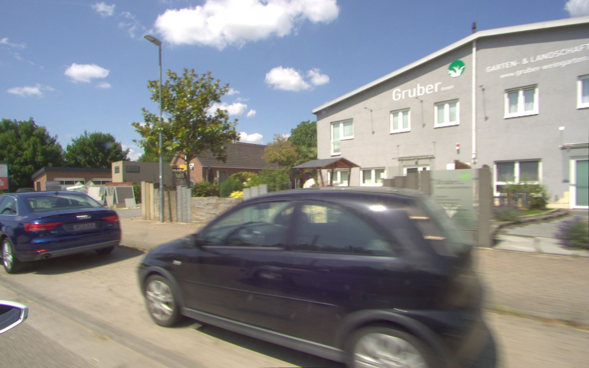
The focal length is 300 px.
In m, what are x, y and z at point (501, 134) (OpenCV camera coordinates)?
(9.49, -2.46, 13.87)

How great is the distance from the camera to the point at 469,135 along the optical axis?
14736mm

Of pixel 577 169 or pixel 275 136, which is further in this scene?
pixel 275 136

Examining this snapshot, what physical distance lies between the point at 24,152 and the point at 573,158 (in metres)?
49.2

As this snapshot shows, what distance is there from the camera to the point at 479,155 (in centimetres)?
1449

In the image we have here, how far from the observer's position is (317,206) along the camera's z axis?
243 cm

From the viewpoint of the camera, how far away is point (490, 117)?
14.2 meters

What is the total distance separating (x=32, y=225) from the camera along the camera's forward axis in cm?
526

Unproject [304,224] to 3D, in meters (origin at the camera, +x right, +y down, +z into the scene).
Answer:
(0.08, 0.28, 2.55)

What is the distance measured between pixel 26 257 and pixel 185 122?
736cm

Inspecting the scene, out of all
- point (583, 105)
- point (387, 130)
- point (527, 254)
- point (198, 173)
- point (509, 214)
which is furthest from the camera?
point (198, 173)

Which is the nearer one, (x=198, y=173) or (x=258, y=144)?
(x=198, y=173)

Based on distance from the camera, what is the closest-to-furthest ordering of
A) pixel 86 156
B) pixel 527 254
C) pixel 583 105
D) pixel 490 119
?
pixel 527 254 → pixel 583 105 → pixel 490 119 → pixel 86 156

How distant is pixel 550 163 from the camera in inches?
500

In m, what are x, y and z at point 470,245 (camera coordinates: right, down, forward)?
(3.61, 1.11, 6.20)

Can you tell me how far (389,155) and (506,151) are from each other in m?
5.63

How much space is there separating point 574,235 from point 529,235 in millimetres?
1378

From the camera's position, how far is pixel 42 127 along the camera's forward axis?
123 feet

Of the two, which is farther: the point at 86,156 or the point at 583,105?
the point at 86,156

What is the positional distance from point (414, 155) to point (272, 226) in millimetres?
14475

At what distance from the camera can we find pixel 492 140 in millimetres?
14100

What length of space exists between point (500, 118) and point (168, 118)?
1485 centimetres

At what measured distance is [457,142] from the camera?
15.1m
